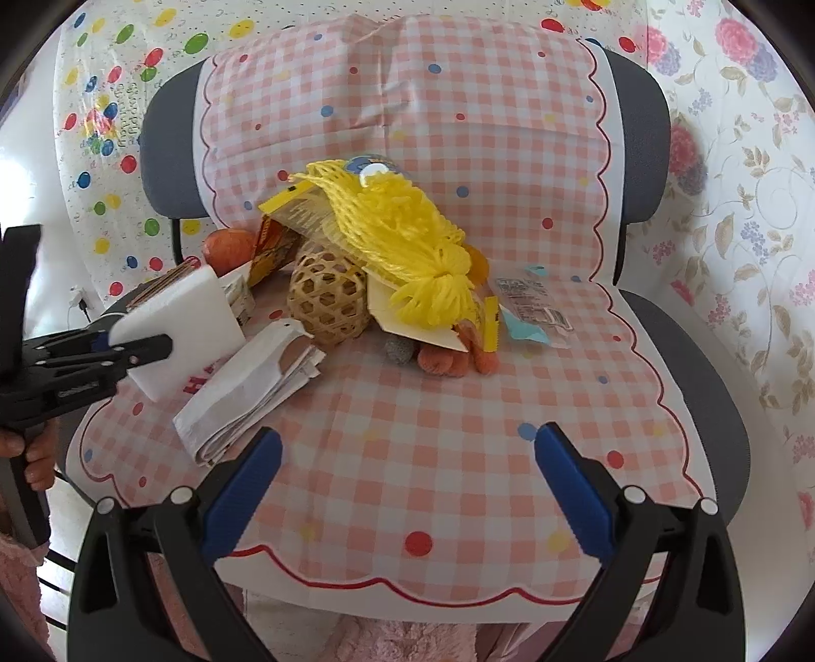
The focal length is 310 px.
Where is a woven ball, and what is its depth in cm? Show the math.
Location: (326, 291)
Endpoints: (287, 299), (366, 290)
Size in the image = √((366 - 287)² + (299 - 290)²) = 80 px
True size ≈ 6.1 cm
Depth = focal length · true size / size in the image = 310 · 6.1 / 80 = 23.6 cm
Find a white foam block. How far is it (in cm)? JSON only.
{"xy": [191, 311], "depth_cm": 19.4}
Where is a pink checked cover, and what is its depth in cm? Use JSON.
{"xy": [408, 484], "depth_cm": 17.3}
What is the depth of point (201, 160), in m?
0.32
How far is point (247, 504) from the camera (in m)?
0.07
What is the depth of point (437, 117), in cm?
28.5
